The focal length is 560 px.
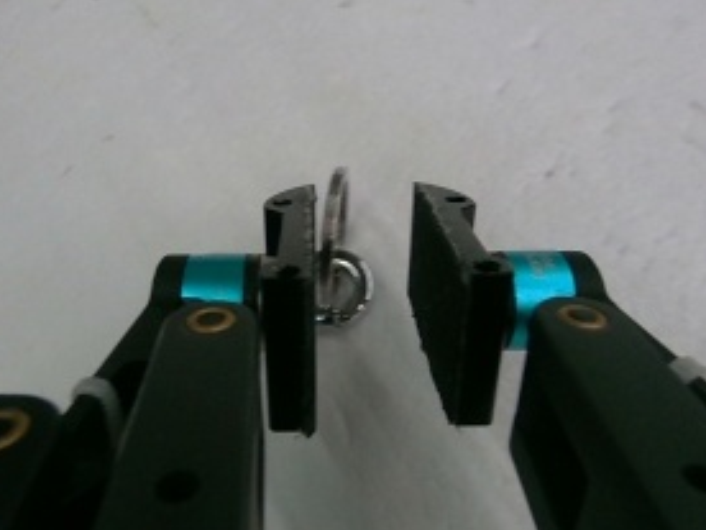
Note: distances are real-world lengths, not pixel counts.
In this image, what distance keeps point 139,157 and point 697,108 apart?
0.473ft

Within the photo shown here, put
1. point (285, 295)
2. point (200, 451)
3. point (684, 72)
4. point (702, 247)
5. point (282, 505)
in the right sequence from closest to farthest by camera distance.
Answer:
point (200, 451) < point (285, 295) < point (282, 505) < point (702, 247) < point (684, 72)

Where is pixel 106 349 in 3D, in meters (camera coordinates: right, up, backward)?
(-0.056, -0.019, -0.123)

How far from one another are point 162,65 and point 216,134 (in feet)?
0.104

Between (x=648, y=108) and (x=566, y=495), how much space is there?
0.374 feet

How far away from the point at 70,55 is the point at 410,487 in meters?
0.153

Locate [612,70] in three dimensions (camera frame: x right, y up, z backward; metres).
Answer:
(0.069, 0.052, -0.151)

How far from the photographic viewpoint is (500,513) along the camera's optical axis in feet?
0.349

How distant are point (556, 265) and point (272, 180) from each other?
76 millimetres

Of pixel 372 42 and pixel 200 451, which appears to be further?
pixel 372 42

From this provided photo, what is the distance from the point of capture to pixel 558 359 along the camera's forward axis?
7.1 cm

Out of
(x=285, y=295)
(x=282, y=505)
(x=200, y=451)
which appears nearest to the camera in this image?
(x=200, y=451)

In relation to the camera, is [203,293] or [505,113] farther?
[505,113]

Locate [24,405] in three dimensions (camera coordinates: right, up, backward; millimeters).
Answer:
(-37, -16, -59)

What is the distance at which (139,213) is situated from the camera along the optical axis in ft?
0.450

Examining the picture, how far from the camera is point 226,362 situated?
0.065 m

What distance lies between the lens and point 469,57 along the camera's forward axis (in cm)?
15.5

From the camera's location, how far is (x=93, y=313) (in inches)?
4.98

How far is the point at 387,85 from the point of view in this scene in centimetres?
15.1

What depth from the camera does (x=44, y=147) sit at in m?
0.147

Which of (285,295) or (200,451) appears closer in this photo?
(200,451)

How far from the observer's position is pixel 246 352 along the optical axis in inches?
2.64

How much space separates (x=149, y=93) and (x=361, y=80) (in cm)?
6.0
